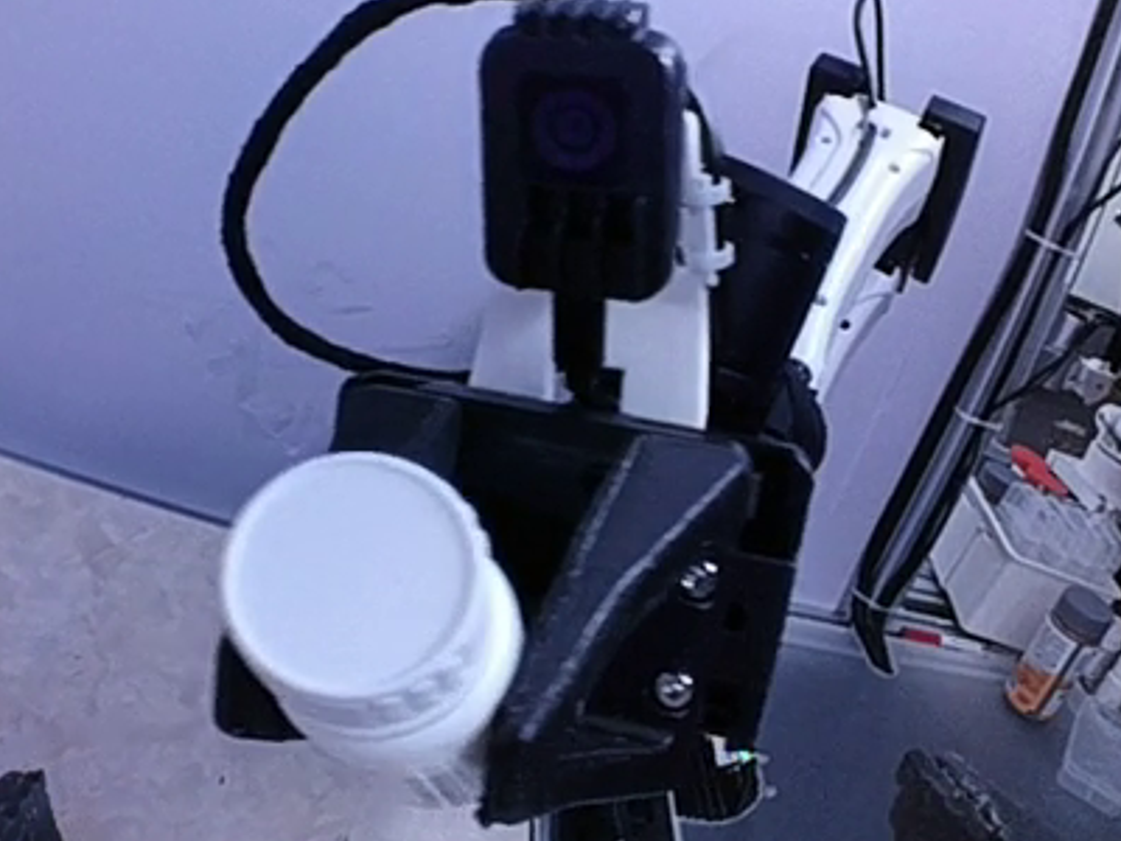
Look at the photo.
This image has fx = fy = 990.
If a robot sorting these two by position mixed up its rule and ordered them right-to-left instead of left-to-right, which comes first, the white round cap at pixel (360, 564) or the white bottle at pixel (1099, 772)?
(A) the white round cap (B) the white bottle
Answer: B
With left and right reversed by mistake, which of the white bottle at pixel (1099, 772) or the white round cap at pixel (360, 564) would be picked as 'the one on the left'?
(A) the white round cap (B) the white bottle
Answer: B
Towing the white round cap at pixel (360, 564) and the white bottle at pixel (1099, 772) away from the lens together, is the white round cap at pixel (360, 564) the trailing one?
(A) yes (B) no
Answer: A
